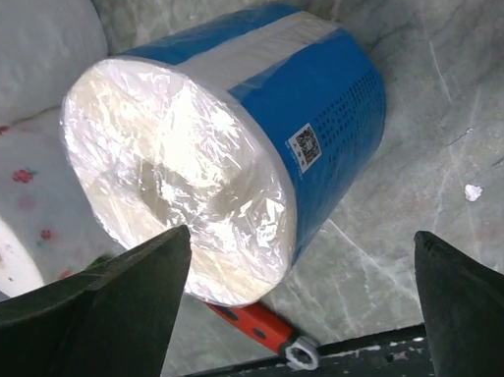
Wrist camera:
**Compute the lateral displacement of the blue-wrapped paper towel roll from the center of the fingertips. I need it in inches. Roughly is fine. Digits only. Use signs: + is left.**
+1

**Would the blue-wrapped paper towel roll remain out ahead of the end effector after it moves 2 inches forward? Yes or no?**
No

